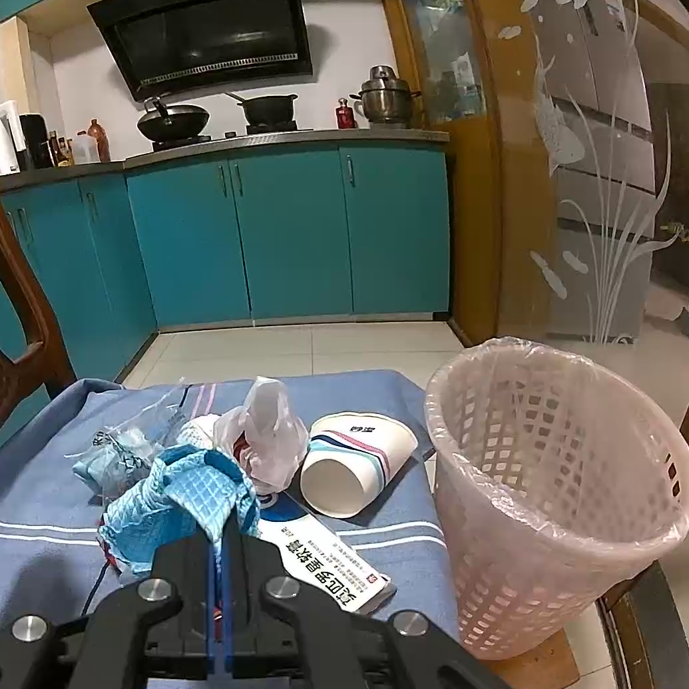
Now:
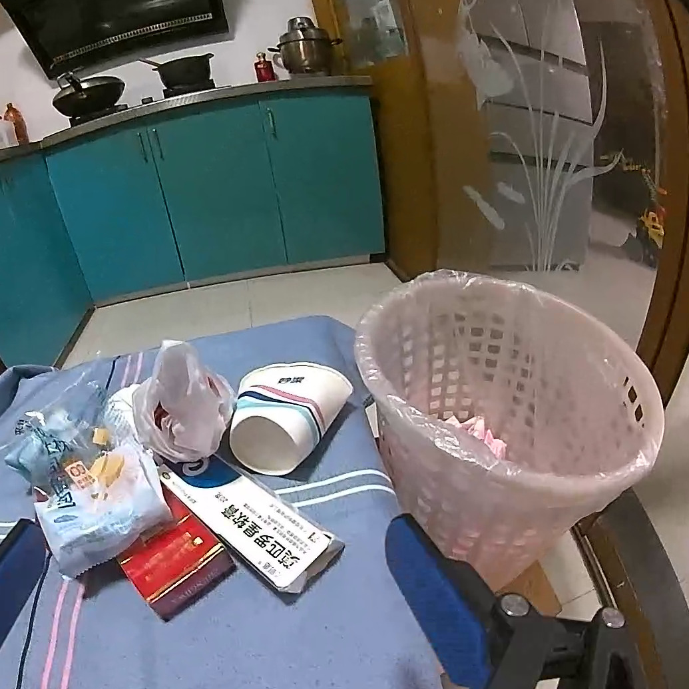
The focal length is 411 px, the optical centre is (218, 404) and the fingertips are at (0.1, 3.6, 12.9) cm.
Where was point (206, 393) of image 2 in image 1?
[290, 431]
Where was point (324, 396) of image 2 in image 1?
[392, 447]
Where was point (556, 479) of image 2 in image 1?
[597, 544]
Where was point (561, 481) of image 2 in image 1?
[601, 547]
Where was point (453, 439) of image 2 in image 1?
[509, 499]
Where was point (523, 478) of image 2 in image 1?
[567, 541]
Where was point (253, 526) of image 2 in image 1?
[315, 562]
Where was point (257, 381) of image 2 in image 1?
[330, 426]
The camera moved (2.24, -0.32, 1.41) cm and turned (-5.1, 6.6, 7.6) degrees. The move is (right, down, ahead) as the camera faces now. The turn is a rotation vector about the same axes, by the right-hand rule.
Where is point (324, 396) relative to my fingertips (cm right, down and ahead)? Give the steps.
Match in image 1: (392, 447)
Lens distortion: too large to triangulate
Depth ≈ 28.6 cm
Right of the camera ≈ 7.6 cm
Down from the camera ≈ -0.6 cm
From the fingertips = (right, down, depth) − fingertips = (7.6, -0.6, 28.6) − (0.1, 3.6, 12.9) = (7.5, -4.2, 15.7) cm
Would closing now pinch that exact spot? no
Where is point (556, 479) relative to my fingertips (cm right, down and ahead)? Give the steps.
Match in image 1: (597, 544)
Lens distortion: too large to triangulate
Depth ≈ 16.7 cm
Right of the camera ≈ 18.8 cm
Down from the camera ≈ 4.2 cm
From the fingertips = (right, down, depth) − fingertips = (18.8, 4.2, 16.7) − (0.1, 3.6, 12.9) = (18.7, 0.6, 3.8) cm
Would closing now pinch that exact spot? no
